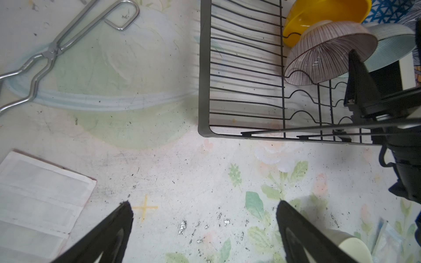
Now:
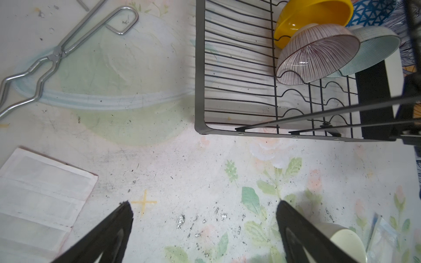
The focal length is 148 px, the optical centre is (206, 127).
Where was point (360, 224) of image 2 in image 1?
[365, 229]
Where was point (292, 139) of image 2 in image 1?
[298, 142]
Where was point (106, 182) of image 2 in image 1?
[105, 186]
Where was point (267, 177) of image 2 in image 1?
[272, 181]
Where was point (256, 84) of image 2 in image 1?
[263, 85]
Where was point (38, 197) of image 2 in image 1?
[34, 203]
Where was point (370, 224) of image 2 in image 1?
[375, 229]
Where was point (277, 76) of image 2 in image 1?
[285, 76]
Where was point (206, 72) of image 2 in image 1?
[211, 71]
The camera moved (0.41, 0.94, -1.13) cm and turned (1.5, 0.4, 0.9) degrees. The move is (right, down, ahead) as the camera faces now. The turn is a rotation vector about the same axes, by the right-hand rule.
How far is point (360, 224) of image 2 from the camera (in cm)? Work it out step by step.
Same point in image 1: (365, 229)
Lens distortion: small, but non-square pixels can throw off triangulation
Depth by eye ~ 34.4 cm
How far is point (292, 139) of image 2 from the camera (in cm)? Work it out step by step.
Same point in image 1: (298, 142)
Lens distortion: small
Corrected for the turn = (298, 142) rotated by (-1.5, -0.4, -0.9) degrees = (297, 144)
Disparity in x = 297 - 292 = 5 px, too small to triangulate
Depth by eye ~ 30.4 cm
